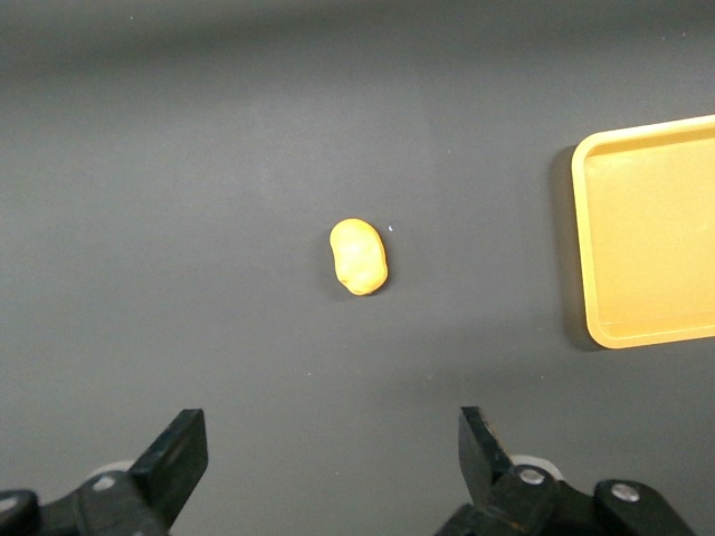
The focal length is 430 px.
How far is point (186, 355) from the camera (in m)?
0.579
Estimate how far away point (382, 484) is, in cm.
58.5
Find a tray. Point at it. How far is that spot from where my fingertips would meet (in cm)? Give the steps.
Where the fingertips would meet: pixel (333, 436), depth ≈ 16.4 cm
Tray: pixel (644, 179), depth ≈ 53.4 cm
Forward = object depth − fingertip depth = 53.4 − 16.4 = 37.0 cm
Right of the fingertips ≈ 36.3 cm
Down from the fingertips ≈ -17.9 cm
Distance = √(forward² + right² + down²) = √(37.0² + 36.3² + (-17.9)²) = 54.8 cm
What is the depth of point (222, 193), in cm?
55.7
